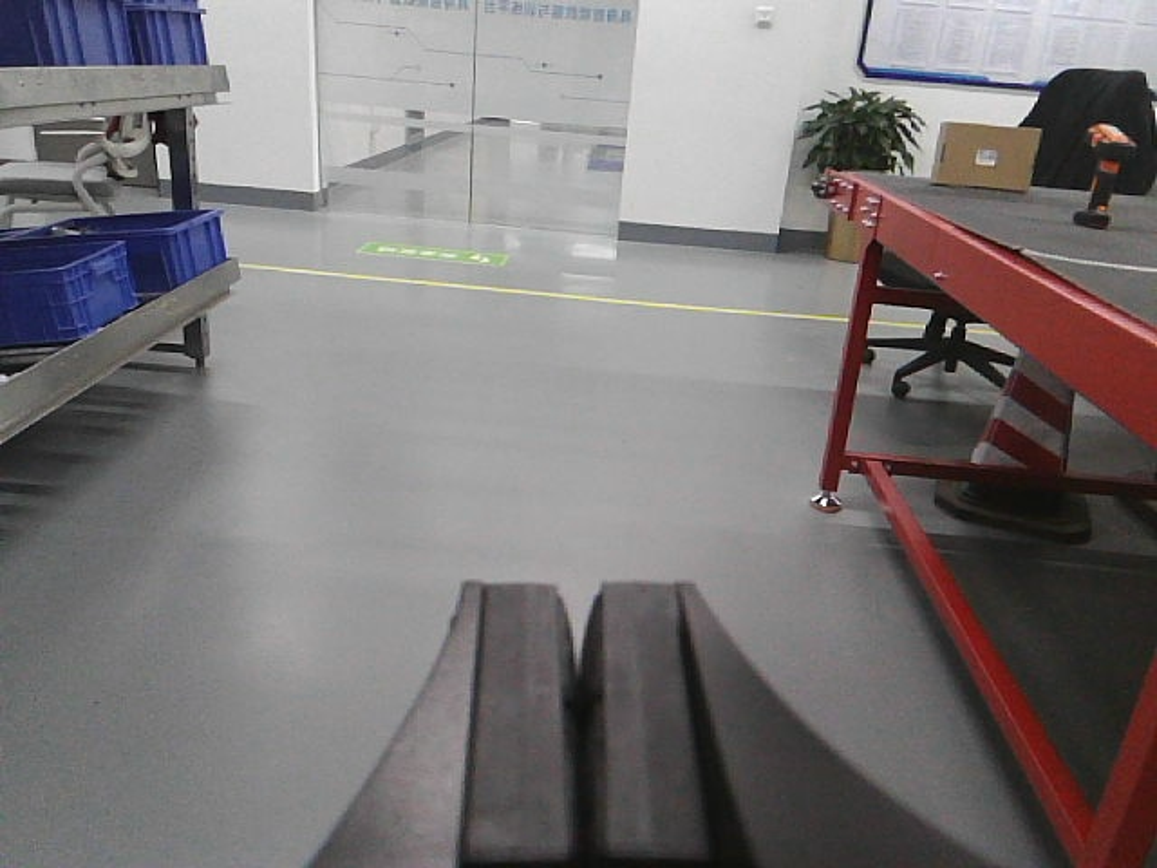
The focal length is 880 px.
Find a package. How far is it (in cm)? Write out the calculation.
Position in the image: (978, 154)
Opposite edges: (935, 152), (1032, 160)
Size in pixels = √((1032 − 935)² + (160 − 152)²) = 97 px
True size ≈ 24.0 cm
Distance = focal length × true size / size in pixels = 880 × 24.0 / 97 = 217.7 cm
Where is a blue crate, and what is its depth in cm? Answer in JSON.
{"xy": [62, 290], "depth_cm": 188.4}
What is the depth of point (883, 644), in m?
1.69
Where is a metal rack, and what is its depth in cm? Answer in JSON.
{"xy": [38, 94], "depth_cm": 166.9}
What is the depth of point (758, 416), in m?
2.74
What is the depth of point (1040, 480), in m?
2.14
